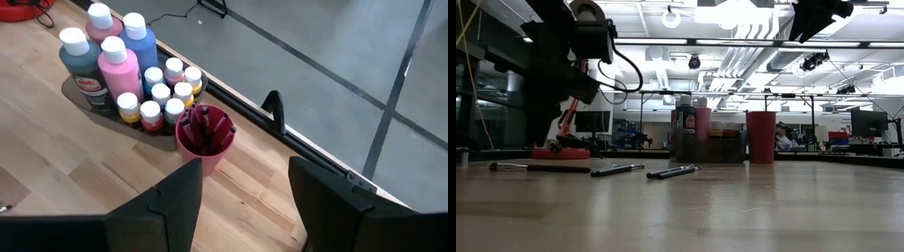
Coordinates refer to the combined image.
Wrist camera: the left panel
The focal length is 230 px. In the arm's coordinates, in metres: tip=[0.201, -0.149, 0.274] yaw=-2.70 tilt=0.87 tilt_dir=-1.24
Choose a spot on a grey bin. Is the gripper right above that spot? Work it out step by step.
Grey bin: pixel (77, 95)
Spot straight below the gripper: (211, 223)
Offset right in the image: about -0.219 m
Offset up in the image: about 0.172 m
Image right, in the arm's axes = (cos(yaw), sin(yaw)) = (cos(-2.70), sin(-2.70)) = (-0.904, -0.427)
Image up, in the arm's axes = (-sin(yaw), cos(yaw)) = (0.427, -0.904)
Move = offset right * image right + offset up * image up = -0.219 * (-0.904, -0.427) + 0.172 * (0.427, -0.904) = (0.271, -0.062) m
Goal = tip + move = (0.201, -0.149) + (0.271, -0.062) = (0.472, -0.211) m
Length of the move = sqrt(0.271^2 + (-0.062)^2) = 0.278 m
Lined up (within 0.02 m)? 0.278 >= 0.02, so no
